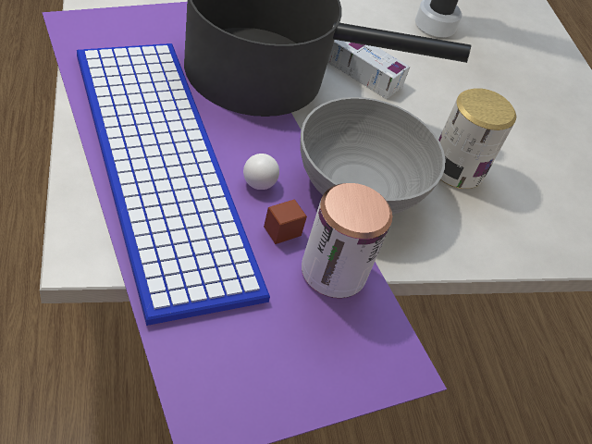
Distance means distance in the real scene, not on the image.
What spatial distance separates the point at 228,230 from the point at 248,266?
0.172ft

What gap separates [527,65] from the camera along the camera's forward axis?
3.793 ft

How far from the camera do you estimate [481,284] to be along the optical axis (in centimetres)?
85.2

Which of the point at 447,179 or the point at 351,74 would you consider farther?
the point at 351,74

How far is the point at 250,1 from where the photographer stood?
1045 millimetres

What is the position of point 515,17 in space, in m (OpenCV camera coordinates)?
(0.371, -0.346, 1.245)

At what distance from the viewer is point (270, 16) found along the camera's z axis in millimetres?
1062

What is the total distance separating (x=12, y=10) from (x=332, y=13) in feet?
4.612

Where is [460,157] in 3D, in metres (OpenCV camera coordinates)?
(0.201, -0.079, 0.902)

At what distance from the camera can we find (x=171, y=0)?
1.099m

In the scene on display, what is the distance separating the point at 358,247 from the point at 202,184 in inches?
8.59

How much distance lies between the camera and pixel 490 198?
94.0 cm

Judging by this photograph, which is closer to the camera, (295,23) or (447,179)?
(447,179)

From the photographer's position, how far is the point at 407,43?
0.905 m

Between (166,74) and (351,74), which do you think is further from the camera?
(351,74)

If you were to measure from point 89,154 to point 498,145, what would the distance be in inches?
19.32

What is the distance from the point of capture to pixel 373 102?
0.912 metres
